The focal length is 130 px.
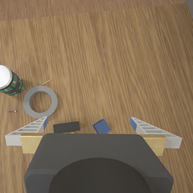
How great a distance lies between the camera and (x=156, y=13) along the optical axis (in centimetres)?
61.2

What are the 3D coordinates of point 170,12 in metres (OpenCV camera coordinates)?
(0.313, -0.374, 0.630)

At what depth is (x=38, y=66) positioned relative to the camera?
0.447 metres

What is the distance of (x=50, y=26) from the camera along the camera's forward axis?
48.7cm

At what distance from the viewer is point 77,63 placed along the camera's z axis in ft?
1.589

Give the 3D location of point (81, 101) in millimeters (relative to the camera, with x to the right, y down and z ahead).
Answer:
(-64, 20, 462)

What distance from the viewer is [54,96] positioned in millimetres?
419

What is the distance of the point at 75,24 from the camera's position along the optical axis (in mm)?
513

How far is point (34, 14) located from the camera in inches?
53.32

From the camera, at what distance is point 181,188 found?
49.1cm

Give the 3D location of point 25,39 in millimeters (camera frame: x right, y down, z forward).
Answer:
(-283, -224, 453)

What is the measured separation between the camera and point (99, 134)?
4.26 inches
